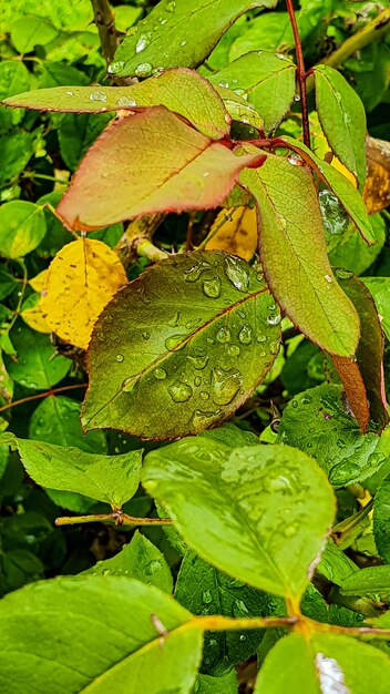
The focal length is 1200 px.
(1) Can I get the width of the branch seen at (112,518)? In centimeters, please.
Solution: 0.2 cm
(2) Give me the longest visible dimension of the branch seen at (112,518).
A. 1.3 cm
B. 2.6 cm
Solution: B. 2.6 cm
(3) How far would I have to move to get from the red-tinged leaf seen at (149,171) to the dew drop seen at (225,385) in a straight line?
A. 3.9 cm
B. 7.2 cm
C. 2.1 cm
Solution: B. 7.2 cm
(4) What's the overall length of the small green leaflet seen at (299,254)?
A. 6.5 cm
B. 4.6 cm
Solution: B. 4.6 cm
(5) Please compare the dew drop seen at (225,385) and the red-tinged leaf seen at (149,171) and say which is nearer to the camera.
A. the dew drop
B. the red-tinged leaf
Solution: B. the red-tinged leaf
